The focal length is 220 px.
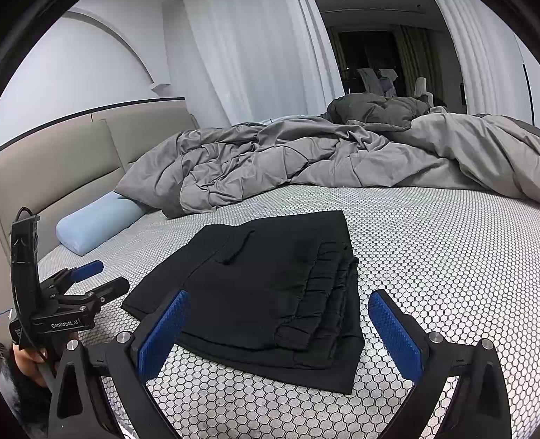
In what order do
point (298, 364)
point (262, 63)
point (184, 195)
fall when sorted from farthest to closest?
point (262, 63) > point (184, 195) > point (298, 364)

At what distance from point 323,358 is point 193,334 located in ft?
0.448

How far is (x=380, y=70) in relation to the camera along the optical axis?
2.543m

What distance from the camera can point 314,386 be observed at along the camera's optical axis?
0.122 metres

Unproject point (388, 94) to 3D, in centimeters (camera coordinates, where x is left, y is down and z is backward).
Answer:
(-186.6, -202.9, -265.0)

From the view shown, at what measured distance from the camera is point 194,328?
0.659 ft

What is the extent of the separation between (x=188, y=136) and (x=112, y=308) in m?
0.828

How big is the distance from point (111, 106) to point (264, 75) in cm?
131.4

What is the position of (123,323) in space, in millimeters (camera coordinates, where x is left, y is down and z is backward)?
(222, 152, -241)

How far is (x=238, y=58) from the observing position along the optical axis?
158.5 cm

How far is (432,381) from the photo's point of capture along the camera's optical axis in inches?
1.52

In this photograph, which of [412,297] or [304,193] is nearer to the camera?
[412,297]

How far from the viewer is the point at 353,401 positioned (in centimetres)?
10.9

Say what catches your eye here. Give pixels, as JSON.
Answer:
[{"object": "pants", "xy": [269, 288]}]

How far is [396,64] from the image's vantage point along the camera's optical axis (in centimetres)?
267.9

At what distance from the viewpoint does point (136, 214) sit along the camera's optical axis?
82.9cm

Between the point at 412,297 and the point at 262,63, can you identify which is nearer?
the point at 412,297

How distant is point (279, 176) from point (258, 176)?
0.066 metres
